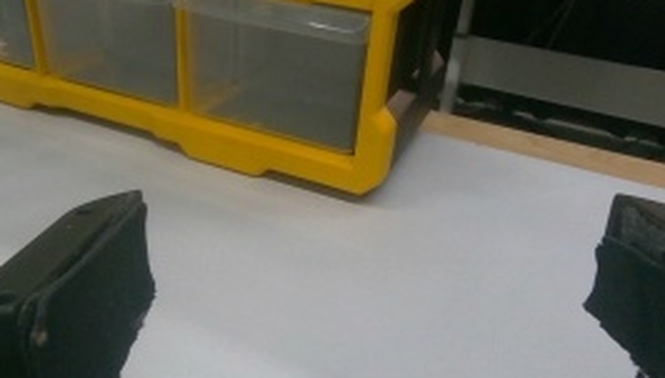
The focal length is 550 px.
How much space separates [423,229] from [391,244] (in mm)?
26

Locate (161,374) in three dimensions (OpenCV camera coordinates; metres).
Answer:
(-0.064, 0.069, 0.200)

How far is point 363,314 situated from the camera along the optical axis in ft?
0.78

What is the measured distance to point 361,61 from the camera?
0.934 ft

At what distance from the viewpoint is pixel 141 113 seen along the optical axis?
349 mm

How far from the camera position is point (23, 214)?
27.9cm

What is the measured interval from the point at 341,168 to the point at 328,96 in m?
0.04

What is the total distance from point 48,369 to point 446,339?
0.618 feet

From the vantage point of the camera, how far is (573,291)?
0.27m

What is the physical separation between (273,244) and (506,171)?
179 mm

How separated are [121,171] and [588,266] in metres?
0.27

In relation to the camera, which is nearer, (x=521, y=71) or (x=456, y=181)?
(x=456, y=181)

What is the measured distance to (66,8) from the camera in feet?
1.14

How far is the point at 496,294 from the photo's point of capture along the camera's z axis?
0.850 feet

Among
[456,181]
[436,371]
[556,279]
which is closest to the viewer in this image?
[436,371]

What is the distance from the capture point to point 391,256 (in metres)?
0.28

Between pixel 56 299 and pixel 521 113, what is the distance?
1.93 m

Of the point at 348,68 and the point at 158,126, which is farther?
the point at 158,126

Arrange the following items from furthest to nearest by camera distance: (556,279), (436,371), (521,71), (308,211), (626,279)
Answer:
1. (521,71)
2. (308,211)
3. (556,279)
4. (436,371)
5. (626,279)

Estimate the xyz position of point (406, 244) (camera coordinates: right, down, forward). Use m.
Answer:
(0.039, 0.029, 0.287)

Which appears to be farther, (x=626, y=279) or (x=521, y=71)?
(x=521, y=71)

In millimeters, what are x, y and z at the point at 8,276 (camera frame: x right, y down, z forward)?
(-42, 11, 69)

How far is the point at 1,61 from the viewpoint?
39.2 cm
